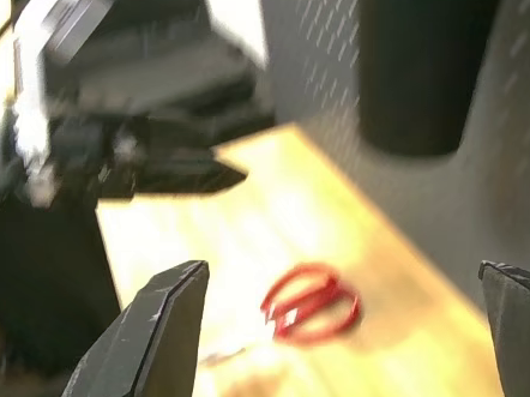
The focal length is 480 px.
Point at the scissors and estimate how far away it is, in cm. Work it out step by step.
Position in the image: (287, 313)
Opposite edges: (271, 323), (347, 285)
Size in pixels = sqrt((347 - 271)^2 + (323 - 285)^2) = 85 px
Physical size: about 8.2 cm
Depth = focal length * physical size / size in pixels = 480 * 8.2 / 85 = 46.3 cm
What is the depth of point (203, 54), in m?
1.123
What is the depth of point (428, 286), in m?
0.460
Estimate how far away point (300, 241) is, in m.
0.523
